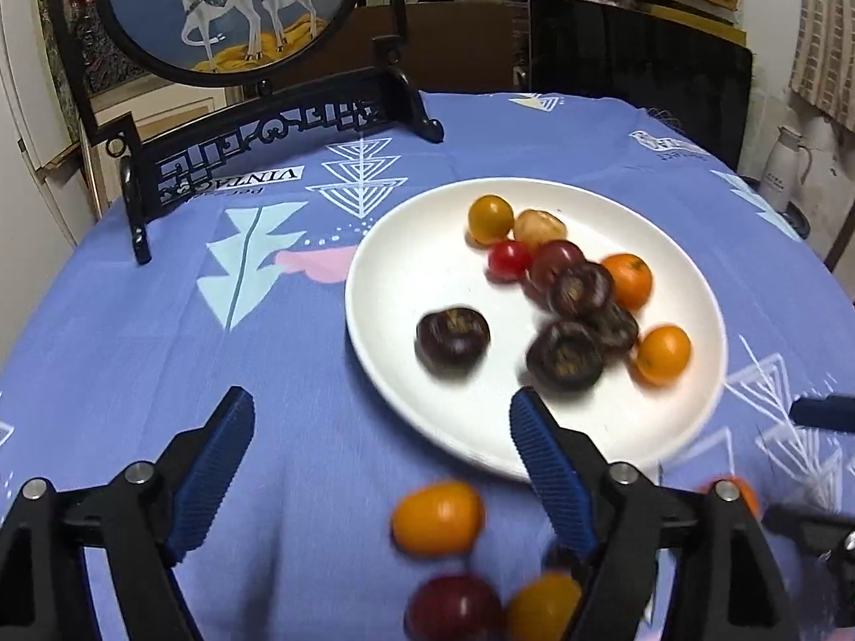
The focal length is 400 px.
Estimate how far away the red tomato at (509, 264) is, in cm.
27.9
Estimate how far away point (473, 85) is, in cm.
107.1
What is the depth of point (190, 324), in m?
0.28
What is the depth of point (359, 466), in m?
0.19
